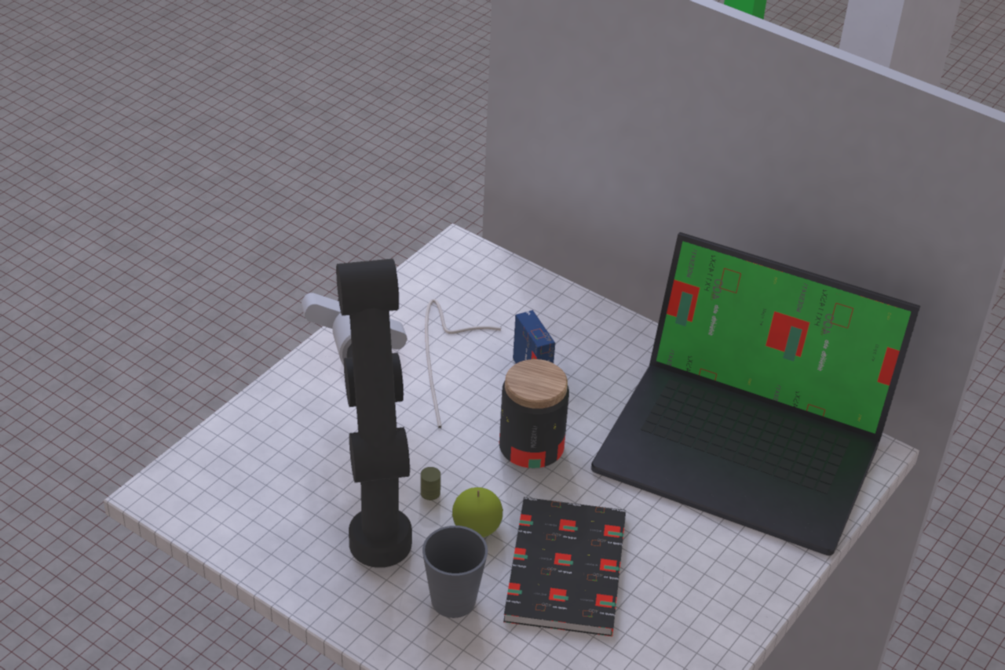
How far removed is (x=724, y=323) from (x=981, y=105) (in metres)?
0.456

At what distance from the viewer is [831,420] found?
7.542 feet

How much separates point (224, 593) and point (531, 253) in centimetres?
99.9

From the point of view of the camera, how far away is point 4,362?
367.3 cm

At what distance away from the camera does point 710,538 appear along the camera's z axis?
2154 mm

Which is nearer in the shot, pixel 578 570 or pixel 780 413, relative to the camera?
pixel 578 570

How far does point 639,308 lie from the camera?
8.583 feet

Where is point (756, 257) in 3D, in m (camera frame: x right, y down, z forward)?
(0.341, -0.104, 2.253)

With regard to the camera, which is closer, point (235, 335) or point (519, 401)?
point (519, 401)

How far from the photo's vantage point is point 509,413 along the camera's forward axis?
218.1 cm

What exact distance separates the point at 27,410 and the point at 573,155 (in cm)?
158.4

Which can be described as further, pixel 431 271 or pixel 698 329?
pixel 431 271

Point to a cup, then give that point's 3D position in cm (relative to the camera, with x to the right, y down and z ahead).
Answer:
[454, 569], at (-5.9, 28.8, 206.5)

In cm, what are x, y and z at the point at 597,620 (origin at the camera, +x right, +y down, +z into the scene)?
(11.4, 34.6, 202.7)

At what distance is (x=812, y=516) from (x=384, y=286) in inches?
26.01

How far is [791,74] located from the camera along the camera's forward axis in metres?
2.204

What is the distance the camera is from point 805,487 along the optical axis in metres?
2.211

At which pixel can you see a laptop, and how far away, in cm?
(761, 394), 232.5 cm

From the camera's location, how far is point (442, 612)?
2.038m
